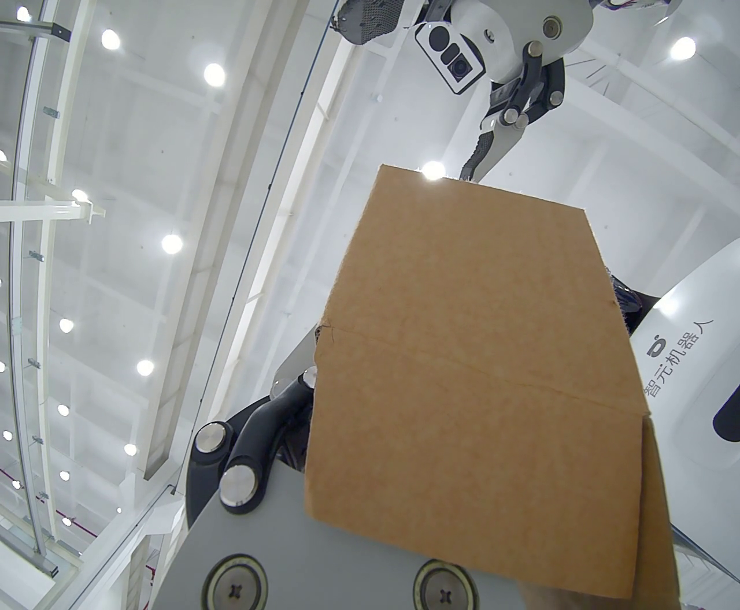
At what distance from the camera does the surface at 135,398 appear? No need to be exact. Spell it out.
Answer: Three hundred ninety-eight centimetres.
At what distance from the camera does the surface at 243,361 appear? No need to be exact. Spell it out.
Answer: Three hundred forty-three centimetres.
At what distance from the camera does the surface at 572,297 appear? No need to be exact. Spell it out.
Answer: Seven centimetres.
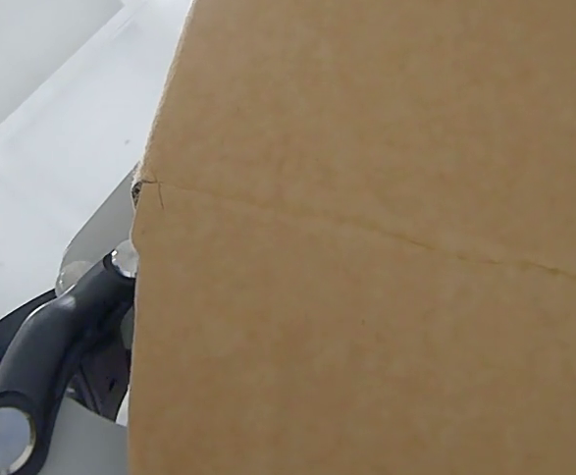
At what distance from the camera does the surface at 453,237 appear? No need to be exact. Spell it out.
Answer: Seven centimetres.
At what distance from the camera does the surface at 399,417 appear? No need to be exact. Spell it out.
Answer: Seven centimetres.
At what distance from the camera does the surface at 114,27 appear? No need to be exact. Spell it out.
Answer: Two hundred fifty-nine centimetres.
